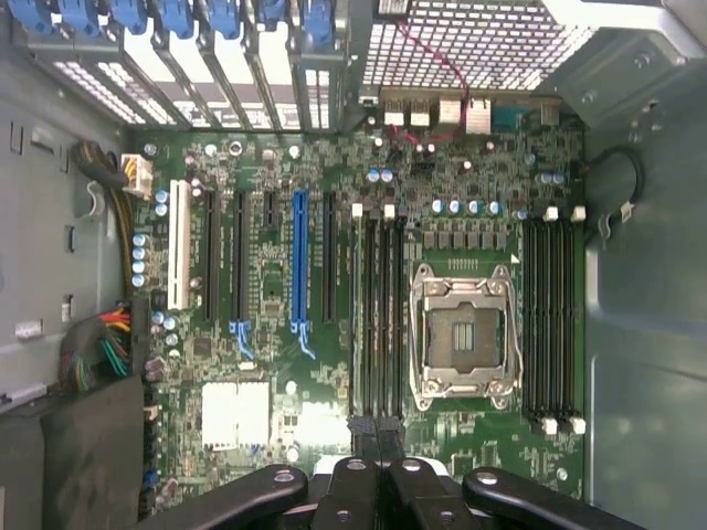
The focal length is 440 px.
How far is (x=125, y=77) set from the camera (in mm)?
223

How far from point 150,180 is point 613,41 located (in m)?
0.285

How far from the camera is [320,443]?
0.997 feet

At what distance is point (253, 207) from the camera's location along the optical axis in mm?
306

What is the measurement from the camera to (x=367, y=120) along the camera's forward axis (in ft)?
1.016

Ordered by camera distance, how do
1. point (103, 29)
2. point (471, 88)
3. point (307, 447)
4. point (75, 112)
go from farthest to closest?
point (307, 447) > point (471, 88) > point (75, 112) > point (103, 29)

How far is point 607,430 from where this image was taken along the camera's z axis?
0.292m

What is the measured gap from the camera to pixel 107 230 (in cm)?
28.1

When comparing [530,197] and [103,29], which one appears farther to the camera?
[530,197]

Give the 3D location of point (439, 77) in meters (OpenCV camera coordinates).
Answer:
(0.053, -0.118, 0.265)

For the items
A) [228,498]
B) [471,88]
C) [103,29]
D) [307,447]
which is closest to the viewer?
[228,498]

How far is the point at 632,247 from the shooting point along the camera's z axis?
275 millimetres

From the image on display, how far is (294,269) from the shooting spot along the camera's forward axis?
30.1cm

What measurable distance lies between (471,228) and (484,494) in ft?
0.782

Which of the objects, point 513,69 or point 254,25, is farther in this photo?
point 513,69

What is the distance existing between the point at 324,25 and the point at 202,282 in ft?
0.605

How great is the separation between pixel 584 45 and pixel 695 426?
20.6cm

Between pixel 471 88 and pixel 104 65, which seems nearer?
pixel 104 65

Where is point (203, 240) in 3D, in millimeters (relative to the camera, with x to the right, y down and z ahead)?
(-104, -21, 304)

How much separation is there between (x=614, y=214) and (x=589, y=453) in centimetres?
17.0

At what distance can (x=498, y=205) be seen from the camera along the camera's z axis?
12.12 inches

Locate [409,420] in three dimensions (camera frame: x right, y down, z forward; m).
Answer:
(0.040, 0.107, 0.308)

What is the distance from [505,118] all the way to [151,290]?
275mm
